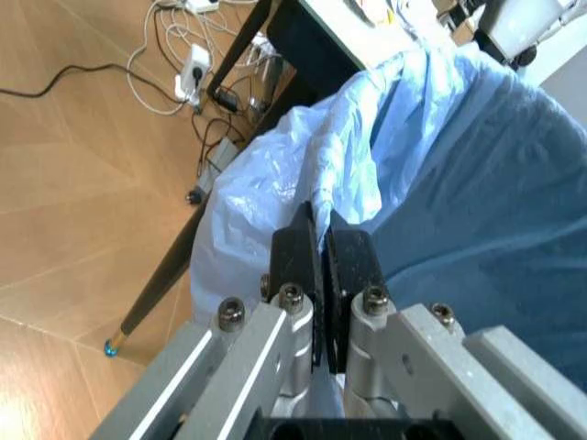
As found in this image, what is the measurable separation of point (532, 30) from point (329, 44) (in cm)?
119.2

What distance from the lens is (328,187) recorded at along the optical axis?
0.377 feet

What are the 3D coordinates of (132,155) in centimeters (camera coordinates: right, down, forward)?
(-51.1, -15.5, 94.4)

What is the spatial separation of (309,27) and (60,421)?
75.2 cm

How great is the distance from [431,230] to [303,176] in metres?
0.129

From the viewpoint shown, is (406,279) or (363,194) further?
(406,279)

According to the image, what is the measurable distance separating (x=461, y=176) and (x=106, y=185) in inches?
36.55

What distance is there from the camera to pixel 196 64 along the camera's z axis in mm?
1099

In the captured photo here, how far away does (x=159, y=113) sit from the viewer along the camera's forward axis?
3.535 ft

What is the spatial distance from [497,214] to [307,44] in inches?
7.13

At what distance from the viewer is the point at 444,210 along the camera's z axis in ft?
0.696

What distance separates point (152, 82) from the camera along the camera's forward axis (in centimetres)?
111.2

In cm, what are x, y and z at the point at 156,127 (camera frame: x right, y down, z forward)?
(-48.0, -24.5, 104.5)

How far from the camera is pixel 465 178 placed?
7.83 inches

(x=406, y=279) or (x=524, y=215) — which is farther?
(x=406, y=279)

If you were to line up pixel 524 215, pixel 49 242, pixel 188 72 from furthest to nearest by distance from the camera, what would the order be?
pixel 188 72 > pixel 49 242 > pixel 524 215

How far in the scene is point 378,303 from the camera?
0.259 ft

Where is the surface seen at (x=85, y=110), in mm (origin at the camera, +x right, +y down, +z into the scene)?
(-635, -253, 904)

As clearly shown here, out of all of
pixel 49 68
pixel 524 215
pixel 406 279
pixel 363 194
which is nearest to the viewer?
pixel 363 194

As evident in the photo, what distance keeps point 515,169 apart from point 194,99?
118.2 cm

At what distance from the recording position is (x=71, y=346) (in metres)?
0.667

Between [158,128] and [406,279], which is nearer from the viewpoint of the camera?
[406,279]

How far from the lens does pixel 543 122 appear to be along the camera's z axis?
0.170m
